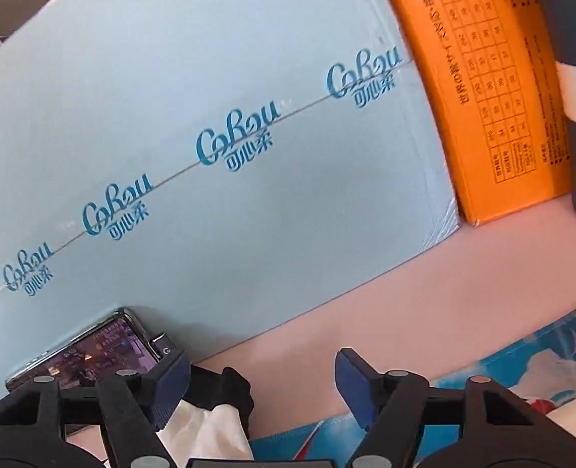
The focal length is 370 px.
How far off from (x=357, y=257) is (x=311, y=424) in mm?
125

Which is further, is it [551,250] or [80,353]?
[80,353]

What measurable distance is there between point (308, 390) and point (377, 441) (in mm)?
171

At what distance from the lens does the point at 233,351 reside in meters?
0.283

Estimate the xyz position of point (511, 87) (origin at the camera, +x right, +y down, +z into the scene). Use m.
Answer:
(0.163, -0.109, 0.224)

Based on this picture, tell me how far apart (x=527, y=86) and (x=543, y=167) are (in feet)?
0.222

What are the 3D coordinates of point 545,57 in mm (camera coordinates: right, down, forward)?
(192, -134, 207)

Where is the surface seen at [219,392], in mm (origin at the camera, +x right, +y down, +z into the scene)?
(-37, 88, 195)

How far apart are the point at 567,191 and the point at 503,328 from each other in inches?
6.18

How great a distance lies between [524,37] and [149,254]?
0.309m

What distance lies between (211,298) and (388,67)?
199 millimetres

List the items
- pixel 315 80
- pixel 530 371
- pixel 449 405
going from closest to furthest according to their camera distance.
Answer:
pixel 449 405, pixel 530 371, pixel 315 80

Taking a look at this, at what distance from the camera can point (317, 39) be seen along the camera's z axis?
206 mm

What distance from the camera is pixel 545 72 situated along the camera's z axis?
213mm

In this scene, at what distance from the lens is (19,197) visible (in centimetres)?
20.6

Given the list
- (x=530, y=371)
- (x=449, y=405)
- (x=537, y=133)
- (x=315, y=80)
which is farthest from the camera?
(x=537, y=133)

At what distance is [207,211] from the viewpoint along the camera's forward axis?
23.6cm

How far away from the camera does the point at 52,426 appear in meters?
0.056

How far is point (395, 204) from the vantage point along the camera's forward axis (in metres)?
0.262

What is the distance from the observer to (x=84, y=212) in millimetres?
220

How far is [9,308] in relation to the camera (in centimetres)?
23.3

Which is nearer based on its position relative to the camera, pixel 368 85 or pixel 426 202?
pixel 368 85

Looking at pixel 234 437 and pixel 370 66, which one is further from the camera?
pixel 370 66
